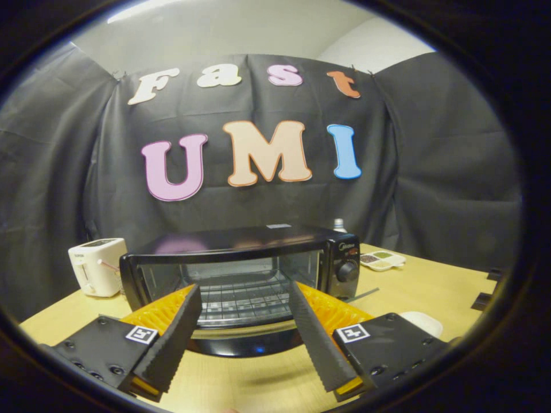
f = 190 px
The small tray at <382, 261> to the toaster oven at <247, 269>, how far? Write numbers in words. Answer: Forty-six centimetres.
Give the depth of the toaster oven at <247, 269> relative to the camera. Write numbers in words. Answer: Forty-three centimetres.
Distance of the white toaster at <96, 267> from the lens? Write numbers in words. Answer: Twenty-nine centimetres.
